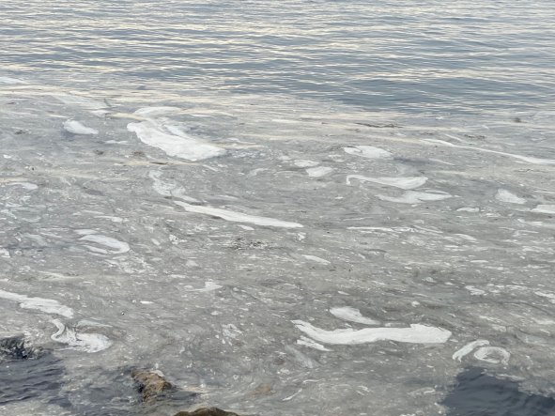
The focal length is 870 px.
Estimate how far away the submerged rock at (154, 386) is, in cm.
490.2
